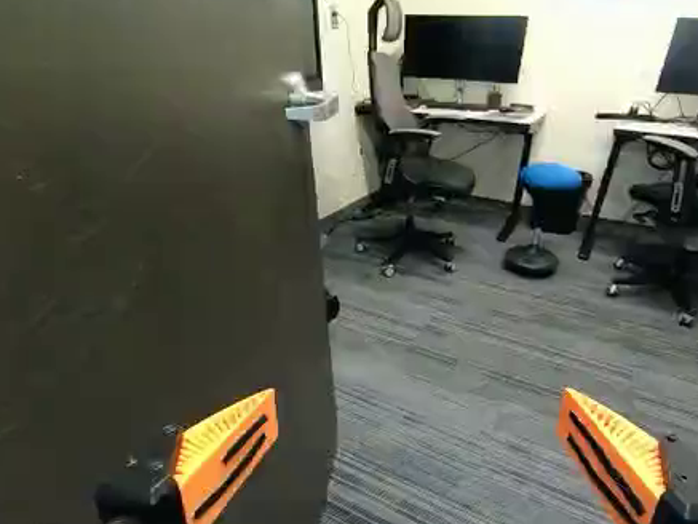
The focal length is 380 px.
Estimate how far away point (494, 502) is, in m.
1.12
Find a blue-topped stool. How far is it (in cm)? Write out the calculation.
Pixel: (558, 187)
Endpoints: (522, 276), (561, 164)
Size in pixels = √((561 − 522)² + (276 − 164)²) = 119 px
Real size ≈ 62.7 cm
Depth = focal length × real size ÷ size in pixels = 380 × 62.7 ÷ 119 = 200.2 cm
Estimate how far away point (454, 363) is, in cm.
161.5
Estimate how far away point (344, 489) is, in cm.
113.4
